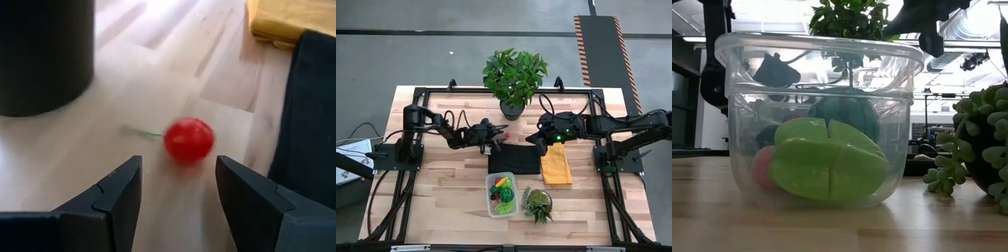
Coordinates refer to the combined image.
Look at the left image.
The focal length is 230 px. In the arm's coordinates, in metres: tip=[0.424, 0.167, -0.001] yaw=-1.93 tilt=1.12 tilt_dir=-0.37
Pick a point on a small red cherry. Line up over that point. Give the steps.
Small red cherry: pixel (188, 140)
Going straight down, the gripper lands at: (182, 175)
Error right in the picture ≈ 0.002 m
Error up in the picture ≈ 0.008 m
Picture right, in the arm's axes = (cos(yaw), sin(yaw)) = (cos(-1.93), sin(-1.93)) = (-0.352, -0.936)
Picture up, in the arm's axes = (-sin(yaw), cos(yaw)) = (0.936, -0.352)
Move = error right × picture right + error up × picture up = 0.002 × (-0.352, -0.936) + 0.008 × (0.936, -0.352) = (0.007, -0.005) m
New position = tip + move = (0.424, 0.167) + (0.007, -0.005) = (0.431, 0.162) m
Distance to move = √(0.007² + (-0.005)²) = 0.009 m
Lined up before the move (within 0.02 m)? 0.009 < 0.02, so yes
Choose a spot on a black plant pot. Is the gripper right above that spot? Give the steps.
Black plant pot: pixel (14, 57)
Going straight down, the gripper lands at: (182, 175)
Error right in the picture ≈ -0.079 m
Error up in the picture ≈ 0.033 m
Picture right, in the arm's axes = (cos(yaw), sin(yaw)) = (cos(-1.93), sin(-1.93)) = (-0.352, -0.936)
Picture up, in the arm's axes = (-sin(yaw), cos(yaw)) = (0.936, -0.352)
Move = error right × picture right + error up × picture up = -0.079 × (-0.352, -0.936) + 0.033 × (0.936, -0.352) = (0.059, 0.062) m
New position = tip + move = (0.424, 0.167) + (0.059, 0.062) = (0.483, 0.229) m
Distance to move = √(0.059² + 0.062²) = 0.086 m
Lined up (within 0.02 m)? 0.086 ≥ 0.02, so no
